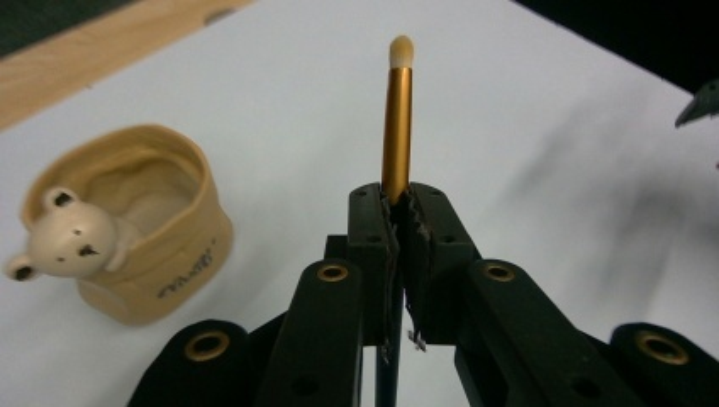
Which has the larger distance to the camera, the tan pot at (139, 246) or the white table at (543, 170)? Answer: The white table
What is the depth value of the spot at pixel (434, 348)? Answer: About 222 mm
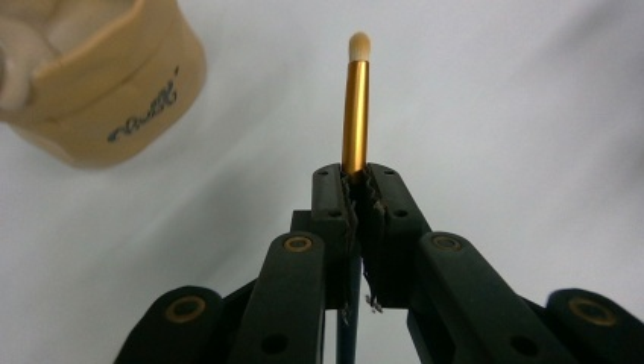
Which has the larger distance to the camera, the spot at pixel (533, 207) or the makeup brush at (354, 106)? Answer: The spot at pixel (533, 207)
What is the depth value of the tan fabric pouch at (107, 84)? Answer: About 99 mm
